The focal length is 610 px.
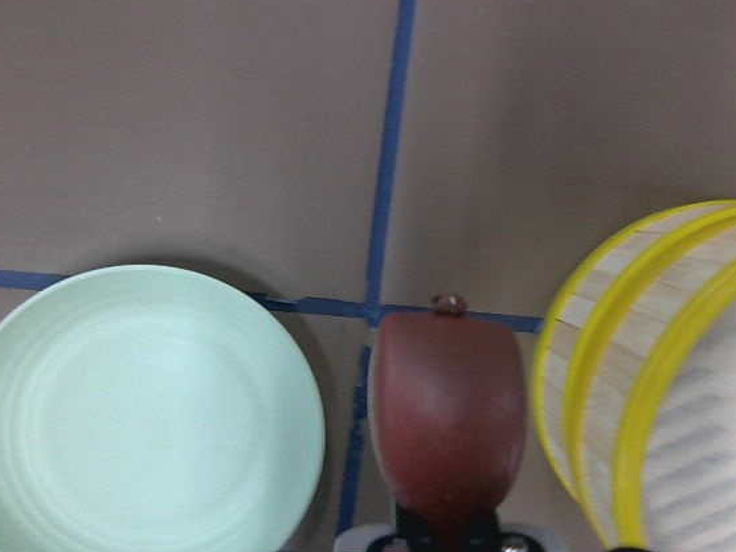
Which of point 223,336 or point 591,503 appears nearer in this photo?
point 591,503

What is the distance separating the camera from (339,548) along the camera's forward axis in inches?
4.92

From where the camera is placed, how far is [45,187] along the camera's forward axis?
1.171 feet

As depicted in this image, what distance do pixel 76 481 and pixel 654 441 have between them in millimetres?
325

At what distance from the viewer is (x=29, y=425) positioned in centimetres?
36.1

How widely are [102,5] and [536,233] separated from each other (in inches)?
11.18

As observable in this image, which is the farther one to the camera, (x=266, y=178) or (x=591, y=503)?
(x=266, y=178)

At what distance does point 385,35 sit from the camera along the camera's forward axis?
362 millimetres

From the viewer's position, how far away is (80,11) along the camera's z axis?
1.145 feet

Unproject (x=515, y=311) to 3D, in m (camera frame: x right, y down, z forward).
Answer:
(0.093, 0.022, 0.383)

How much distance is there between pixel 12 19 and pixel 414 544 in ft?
1.195

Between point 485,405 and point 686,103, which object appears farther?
point 686,103

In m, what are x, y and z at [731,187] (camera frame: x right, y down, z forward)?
(0.232, -0.057, 0.385)

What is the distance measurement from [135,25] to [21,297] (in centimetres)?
16.9

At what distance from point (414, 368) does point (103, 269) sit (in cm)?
24.5

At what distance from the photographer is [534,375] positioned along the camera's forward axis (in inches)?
15.01

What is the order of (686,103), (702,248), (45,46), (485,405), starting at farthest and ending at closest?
(686,103) > (45,46) > (702,248) > (485,405)

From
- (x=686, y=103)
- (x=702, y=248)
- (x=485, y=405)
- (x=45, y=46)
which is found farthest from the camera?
(x=686, y=103)

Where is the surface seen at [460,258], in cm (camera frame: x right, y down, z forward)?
(5.7, -1.1, 37.7)

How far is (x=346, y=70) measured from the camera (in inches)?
14.26

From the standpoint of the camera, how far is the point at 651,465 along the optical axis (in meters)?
0.301

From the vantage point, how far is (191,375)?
36.8 cm

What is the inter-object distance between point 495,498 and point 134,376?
27.9cm
